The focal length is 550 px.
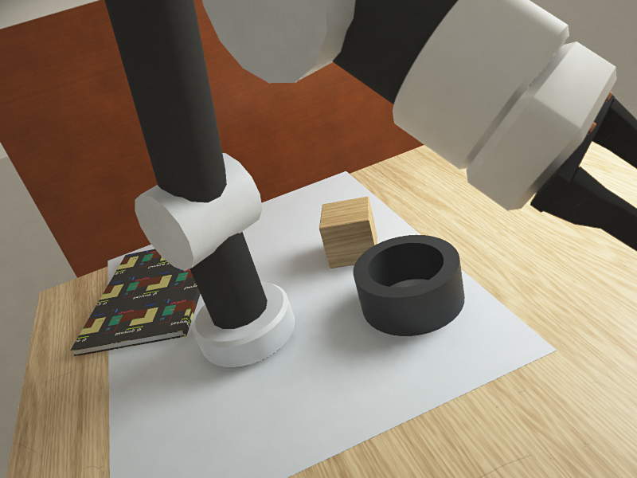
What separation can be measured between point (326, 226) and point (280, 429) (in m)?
0.24

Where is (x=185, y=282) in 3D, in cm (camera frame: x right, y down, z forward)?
(-16.8, 5.5, 70.1)

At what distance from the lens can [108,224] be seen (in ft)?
3.47

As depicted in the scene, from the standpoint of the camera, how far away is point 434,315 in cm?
52.4

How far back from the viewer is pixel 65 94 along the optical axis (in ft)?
3.08

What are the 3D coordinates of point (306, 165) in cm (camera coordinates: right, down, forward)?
(-2.6, -15.3, 114.6)

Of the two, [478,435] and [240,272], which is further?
[240,272]

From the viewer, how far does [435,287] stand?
51.2 cm

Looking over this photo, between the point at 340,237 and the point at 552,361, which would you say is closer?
the point at 552,361

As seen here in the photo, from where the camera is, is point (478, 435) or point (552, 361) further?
point (552, 361)

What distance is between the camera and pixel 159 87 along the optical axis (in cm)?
40.8

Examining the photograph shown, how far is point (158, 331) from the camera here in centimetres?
62.6

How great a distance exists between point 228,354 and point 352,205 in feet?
0.77

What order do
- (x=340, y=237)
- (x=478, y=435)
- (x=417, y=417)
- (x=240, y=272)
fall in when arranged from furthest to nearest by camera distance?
(x=340, y=237), (x=240, y=272), (x=417, y=417), (x=478, y=435)

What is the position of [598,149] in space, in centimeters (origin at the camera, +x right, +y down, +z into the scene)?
(38.4, -12.3, 75.9)

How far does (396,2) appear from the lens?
0.23 meters

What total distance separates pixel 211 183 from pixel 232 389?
20.0cm

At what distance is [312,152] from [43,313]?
60.2 centimetres

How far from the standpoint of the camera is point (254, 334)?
539 millimetres

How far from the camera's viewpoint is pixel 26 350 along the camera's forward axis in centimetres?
206.5

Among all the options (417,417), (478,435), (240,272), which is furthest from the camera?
(240,272)

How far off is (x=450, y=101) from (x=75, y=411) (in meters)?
0.51

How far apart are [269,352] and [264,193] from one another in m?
0.63
